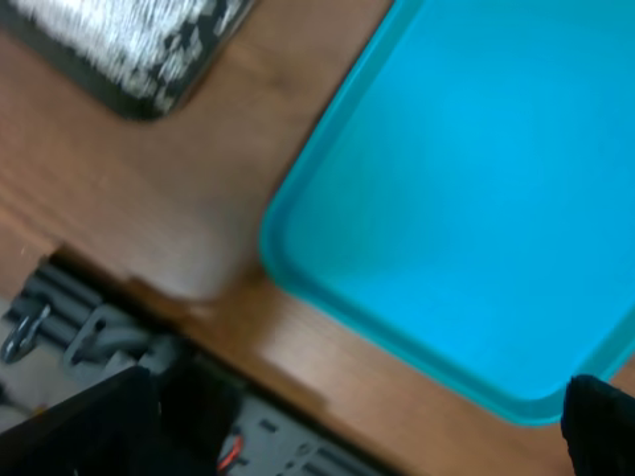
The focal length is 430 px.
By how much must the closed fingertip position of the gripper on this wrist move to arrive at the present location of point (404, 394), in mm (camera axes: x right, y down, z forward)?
(65, 99, 262)

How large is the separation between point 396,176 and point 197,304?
182 mm

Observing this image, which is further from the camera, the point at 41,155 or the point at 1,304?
the point at 1,304

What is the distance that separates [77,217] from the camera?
13.08 inches

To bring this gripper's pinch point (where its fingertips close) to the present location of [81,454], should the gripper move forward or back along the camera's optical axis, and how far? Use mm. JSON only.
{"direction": "back", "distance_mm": 19}

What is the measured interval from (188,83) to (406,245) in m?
0.190

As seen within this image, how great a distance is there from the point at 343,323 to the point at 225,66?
0.201 metres

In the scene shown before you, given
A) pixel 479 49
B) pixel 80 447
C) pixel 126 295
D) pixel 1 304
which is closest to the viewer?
pixel 80 447

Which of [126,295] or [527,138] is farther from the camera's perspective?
[126,295]

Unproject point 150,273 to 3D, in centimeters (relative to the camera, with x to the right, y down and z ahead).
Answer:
(-12.6, 2.7, 34.1)

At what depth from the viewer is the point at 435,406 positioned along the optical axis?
359 mm

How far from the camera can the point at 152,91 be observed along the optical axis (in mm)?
302

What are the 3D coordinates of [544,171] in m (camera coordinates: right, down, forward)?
(0.166, -0.049, 0.298)

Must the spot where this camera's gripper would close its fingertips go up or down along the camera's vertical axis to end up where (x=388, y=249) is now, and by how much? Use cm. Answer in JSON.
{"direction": "up", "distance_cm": 2.5}

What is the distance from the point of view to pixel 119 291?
321 millimetres

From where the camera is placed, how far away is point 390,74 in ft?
0.949

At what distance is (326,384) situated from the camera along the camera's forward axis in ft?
1.175

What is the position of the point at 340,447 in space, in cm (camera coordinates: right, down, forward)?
(2.0, 17.6, 35.9)

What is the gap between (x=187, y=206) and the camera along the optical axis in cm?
32.5

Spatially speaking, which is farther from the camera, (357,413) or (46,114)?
(357,413)

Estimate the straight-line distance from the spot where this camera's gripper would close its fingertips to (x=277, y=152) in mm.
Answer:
239

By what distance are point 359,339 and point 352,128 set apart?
16.5 cm

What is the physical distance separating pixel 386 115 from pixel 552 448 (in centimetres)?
32.7

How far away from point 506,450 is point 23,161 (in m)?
0.449

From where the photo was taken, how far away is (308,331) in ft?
1.136

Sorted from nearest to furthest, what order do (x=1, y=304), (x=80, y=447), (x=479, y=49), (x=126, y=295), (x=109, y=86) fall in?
(x=80, y=447) < (x=479, y=49) < (x=109, y=86) < (x=126, y=295) < (x=1, y=304)

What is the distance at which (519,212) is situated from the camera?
1.009ft
